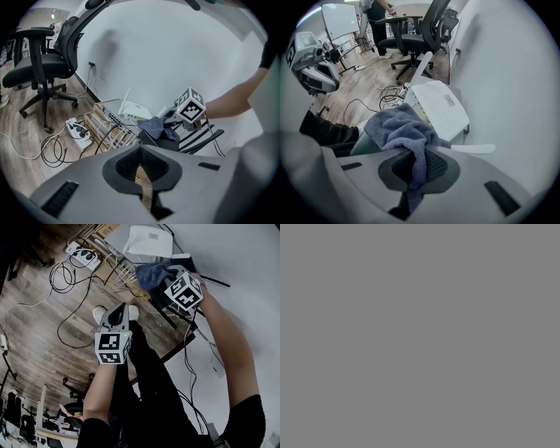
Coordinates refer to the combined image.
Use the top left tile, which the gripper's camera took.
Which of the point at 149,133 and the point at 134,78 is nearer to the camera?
the point at 149,133

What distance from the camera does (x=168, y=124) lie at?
24.5cm

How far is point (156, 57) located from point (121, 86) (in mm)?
347

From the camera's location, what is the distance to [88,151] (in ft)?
0.981

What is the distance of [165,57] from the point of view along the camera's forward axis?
13.26 inches

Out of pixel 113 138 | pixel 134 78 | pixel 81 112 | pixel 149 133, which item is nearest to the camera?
pixel 149 133

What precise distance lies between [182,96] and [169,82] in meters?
0.236

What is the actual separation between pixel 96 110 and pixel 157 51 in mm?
522

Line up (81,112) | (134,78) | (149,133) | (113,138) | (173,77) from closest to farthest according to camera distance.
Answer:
(149,133) < (113,138) < (173,77) < (134,78) < (81,112)

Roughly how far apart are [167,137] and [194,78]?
0.386 meters

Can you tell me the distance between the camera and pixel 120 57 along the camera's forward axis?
1.486 feet

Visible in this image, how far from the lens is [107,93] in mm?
624

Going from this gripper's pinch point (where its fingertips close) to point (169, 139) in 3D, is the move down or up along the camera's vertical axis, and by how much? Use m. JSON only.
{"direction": "down", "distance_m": 0.070}

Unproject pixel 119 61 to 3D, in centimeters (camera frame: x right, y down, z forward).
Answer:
(-17.0, -42.1, 46.7)

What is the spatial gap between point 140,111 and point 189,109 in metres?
0.238

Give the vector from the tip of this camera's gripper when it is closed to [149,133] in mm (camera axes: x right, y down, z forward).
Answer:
(26, 23, 118)

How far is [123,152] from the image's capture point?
0.078 metres

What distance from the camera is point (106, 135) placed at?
8.92 inches

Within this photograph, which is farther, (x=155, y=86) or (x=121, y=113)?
(x=155, y=86)

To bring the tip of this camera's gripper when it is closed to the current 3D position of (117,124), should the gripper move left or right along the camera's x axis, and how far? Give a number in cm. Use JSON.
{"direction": "left", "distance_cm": 10.3}

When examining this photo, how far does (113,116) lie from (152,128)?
6.75 inches

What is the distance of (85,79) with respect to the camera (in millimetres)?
739

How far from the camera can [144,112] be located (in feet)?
1.204

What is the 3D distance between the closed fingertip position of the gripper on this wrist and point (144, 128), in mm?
130

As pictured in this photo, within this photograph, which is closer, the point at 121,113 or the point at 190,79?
the point at 121,113

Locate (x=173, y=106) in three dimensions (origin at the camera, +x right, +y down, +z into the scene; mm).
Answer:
(155, -24, 280)

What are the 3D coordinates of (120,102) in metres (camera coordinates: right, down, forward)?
(-0.115, -0.057, 0.382)
